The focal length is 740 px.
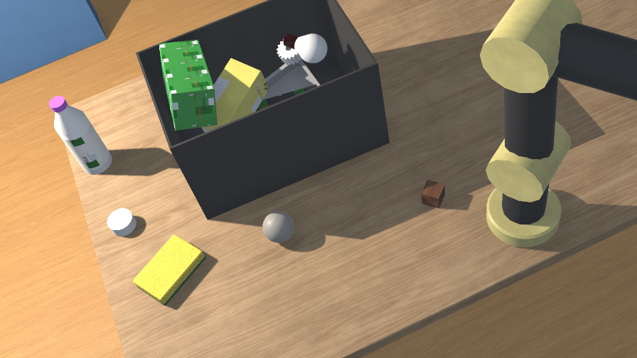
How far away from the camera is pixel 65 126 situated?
1.410 metres

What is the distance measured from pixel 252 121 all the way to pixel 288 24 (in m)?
0.302

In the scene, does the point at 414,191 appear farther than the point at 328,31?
No

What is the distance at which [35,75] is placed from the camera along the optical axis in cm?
272.1

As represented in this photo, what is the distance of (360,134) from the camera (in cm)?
139.2

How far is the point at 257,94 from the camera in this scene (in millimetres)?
1347

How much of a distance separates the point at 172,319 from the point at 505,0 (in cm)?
97.1

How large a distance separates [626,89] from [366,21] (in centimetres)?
80.9

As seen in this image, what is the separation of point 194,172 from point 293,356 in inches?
14.09

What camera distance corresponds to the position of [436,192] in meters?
1.319

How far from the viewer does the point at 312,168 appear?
141.3 centimetres

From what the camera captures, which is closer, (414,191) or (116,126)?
(414,191)

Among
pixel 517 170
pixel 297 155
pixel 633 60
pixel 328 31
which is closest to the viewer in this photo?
pixel 633 60

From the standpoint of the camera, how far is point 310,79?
4.822 ft

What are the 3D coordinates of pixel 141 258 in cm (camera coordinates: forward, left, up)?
(138.2, 33.0, -14.9)

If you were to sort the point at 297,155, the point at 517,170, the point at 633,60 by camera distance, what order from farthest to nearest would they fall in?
the point at 297,155
the point at 517,170
the point at 633,60

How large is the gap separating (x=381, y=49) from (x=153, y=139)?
0.519 meters

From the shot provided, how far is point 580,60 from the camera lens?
92.7 cm

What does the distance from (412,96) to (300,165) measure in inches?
11.33

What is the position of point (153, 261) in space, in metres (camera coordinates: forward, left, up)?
(1.344, 0.299, -0.150)

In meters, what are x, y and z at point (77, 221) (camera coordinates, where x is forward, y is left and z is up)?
(2.292, 0.744, -0.130)

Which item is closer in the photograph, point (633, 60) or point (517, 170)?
point (633, 60)

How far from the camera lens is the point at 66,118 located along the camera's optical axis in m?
1.403
